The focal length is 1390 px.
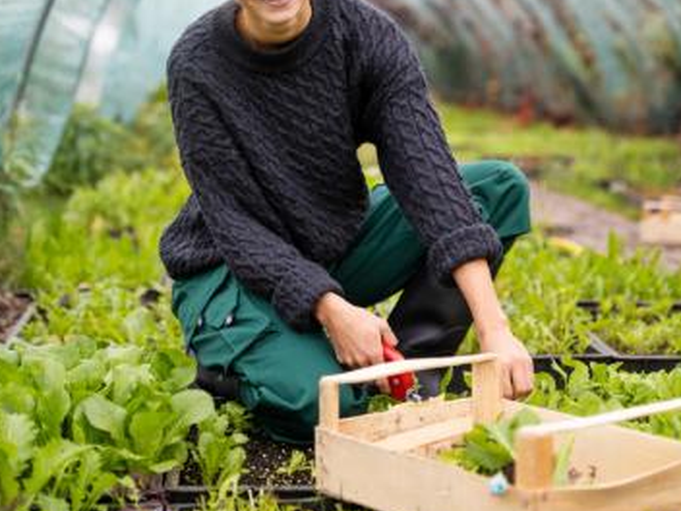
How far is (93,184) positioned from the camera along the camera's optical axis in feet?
28.5

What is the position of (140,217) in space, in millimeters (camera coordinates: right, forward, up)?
(-948, 6607, 179)

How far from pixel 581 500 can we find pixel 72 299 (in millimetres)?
2892

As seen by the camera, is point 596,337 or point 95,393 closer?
point 95,393

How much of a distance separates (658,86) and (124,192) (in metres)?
8.69

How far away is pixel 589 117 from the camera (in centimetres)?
1754

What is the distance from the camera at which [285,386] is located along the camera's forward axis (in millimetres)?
3215

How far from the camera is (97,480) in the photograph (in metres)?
2.66

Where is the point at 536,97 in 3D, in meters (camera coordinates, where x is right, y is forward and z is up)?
(2.86, 20.07, 2.29)

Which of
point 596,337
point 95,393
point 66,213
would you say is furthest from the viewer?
point 66,213

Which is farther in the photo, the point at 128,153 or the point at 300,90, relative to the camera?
the point at 128,153

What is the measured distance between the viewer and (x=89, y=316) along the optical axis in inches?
176

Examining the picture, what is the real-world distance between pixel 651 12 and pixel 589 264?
9.20 meters

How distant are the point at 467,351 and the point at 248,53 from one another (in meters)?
1.32

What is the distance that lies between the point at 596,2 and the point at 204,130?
12265 mm

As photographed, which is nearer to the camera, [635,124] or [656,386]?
[656,386]

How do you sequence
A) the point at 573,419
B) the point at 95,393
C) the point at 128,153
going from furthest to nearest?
the point at 128,153 → the point at 95,393 → the point at 573,419

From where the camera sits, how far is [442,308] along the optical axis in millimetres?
3564

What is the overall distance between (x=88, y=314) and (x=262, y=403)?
1446 mm

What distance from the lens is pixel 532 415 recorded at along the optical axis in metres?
2.60

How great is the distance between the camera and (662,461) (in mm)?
2686

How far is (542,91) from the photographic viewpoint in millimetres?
19693

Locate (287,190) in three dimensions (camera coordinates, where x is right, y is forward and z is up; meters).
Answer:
(-0.13, 3.37, 0.16)
